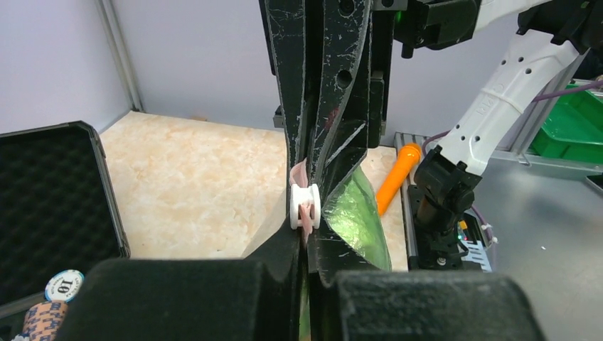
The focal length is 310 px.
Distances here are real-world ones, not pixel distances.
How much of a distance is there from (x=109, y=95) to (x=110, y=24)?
0.558ft

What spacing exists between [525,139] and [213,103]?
0.809 meters

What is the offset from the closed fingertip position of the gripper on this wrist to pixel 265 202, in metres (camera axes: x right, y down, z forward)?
(-0.078, 0.041, 0.437)

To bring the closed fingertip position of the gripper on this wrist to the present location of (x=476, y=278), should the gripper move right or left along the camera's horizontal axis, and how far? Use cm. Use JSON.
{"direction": "right", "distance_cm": 1.9}

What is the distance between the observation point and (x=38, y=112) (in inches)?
23.74

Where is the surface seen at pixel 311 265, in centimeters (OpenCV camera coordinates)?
(0.1, 2.4, 7.8)

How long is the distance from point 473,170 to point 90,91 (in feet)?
2.705

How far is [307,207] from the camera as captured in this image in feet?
0.373

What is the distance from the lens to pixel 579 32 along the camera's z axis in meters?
0.354

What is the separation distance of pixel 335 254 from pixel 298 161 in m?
0.079

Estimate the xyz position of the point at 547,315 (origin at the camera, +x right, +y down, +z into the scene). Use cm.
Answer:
(34.6, 20.7, 43.5)

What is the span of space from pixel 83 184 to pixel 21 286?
13.7cm

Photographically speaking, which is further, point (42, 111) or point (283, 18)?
point (42, 111)

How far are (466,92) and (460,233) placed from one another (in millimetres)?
356

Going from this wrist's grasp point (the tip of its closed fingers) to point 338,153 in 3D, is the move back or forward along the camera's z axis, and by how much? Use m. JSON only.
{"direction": "forward", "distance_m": 0.029}

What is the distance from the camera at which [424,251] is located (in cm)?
50.5

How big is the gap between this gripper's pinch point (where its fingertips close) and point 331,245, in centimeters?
5.7

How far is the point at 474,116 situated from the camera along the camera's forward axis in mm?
431

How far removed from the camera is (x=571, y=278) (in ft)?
1.593

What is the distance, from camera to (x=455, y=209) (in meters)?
0.464

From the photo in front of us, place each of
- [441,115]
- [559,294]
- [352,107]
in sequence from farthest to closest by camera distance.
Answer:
[441,115]
[559,294]
[352,107]

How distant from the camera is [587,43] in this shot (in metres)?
0.356

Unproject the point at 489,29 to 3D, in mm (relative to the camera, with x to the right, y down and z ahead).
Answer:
(382, -294, 633)

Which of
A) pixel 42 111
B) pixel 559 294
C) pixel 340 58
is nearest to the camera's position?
pixel 340 58

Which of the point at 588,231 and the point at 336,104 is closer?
the point at 336,104

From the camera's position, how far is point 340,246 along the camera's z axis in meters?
0.092
